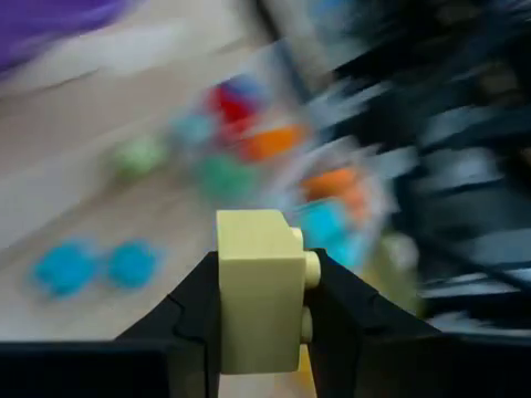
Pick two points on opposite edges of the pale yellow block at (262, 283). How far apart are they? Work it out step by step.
Physical span ≈ 4.3 cm
Edge pixels: (260, 211), (265, 372)
Span in the image = sqrt((265 - 260)^2 + (372 - 211)^2) = 161 px
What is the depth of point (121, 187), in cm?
33.6
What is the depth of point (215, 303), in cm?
7.2
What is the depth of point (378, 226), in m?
0.60
